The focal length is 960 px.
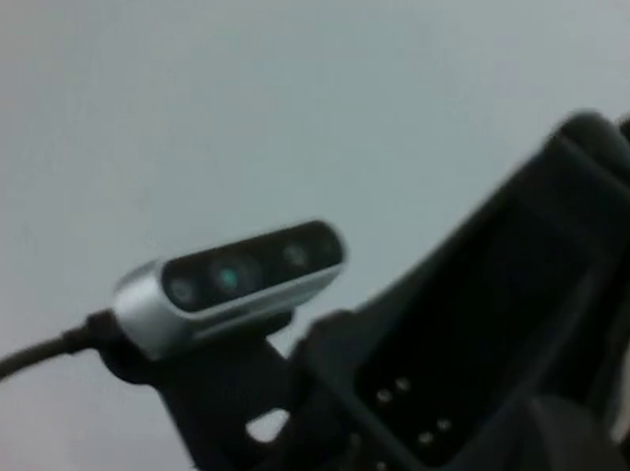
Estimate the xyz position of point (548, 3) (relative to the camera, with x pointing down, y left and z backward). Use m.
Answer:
(-0.132, -0.133, -0.550)

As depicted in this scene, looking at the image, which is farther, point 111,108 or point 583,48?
point 111,108

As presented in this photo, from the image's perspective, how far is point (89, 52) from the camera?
25.02 inches

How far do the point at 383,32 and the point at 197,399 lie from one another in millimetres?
416

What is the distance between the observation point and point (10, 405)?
0.68 m

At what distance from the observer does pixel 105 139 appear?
0.64 m

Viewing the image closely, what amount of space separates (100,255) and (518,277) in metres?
0.51

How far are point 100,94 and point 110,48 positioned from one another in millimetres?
31

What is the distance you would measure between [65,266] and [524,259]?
1.746 feet

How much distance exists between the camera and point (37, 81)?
0.65m

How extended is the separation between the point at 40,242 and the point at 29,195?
1.34 inches

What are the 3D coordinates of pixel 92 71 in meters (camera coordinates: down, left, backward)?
(-0.110, 0.149, -0.636)

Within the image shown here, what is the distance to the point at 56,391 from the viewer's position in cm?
66.6

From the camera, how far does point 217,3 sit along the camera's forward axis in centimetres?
60.4

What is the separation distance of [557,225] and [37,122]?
1.773ft

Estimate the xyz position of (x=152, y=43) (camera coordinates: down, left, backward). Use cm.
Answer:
(-12.6, 10.6, -62.1)

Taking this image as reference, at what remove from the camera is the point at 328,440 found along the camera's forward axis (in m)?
0.18

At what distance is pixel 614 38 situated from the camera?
0.54 meters

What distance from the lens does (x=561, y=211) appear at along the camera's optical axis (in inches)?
6.85
